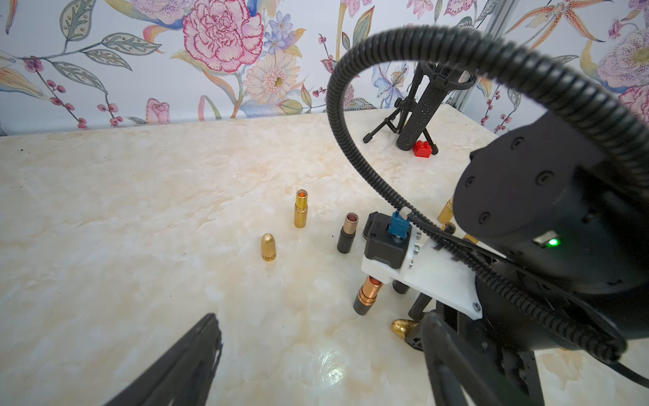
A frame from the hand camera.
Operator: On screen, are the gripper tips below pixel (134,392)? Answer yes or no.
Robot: No.
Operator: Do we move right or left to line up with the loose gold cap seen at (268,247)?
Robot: left
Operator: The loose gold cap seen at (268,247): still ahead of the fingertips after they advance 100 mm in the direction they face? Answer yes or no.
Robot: Yes.
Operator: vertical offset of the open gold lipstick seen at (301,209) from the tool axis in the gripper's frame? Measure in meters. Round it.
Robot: down 0.07
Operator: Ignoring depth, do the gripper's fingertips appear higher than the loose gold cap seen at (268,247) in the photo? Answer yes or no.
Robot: No.
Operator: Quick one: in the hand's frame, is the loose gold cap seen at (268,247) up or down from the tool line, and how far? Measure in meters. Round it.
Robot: down 0.09
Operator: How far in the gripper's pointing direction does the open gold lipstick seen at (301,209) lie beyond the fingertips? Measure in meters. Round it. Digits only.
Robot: 0.22
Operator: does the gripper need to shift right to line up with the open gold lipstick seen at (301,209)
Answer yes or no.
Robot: No.
